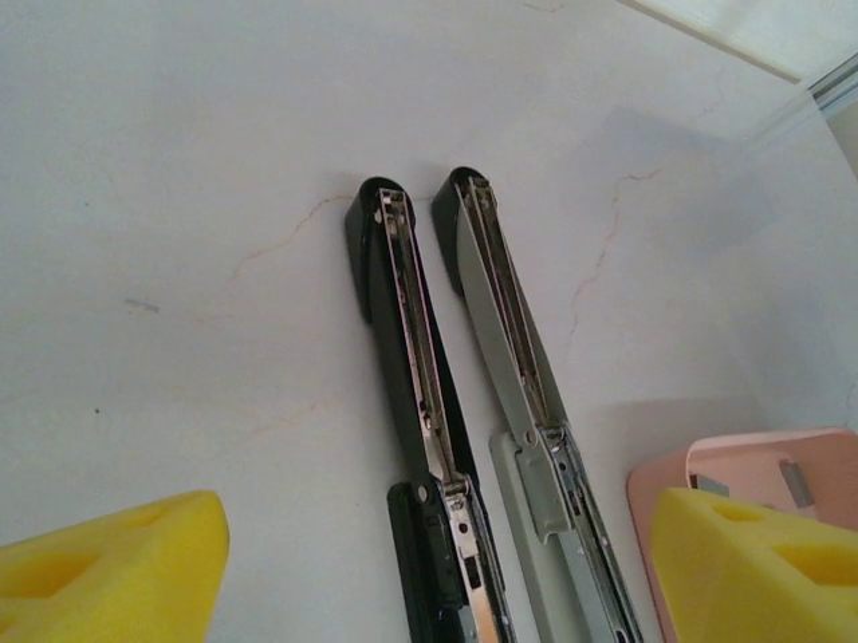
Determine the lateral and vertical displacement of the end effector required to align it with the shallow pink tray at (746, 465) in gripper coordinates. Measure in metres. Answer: right 0.194 m, down 0.151 m
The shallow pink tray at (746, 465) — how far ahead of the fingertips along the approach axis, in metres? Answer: ~0.187 m
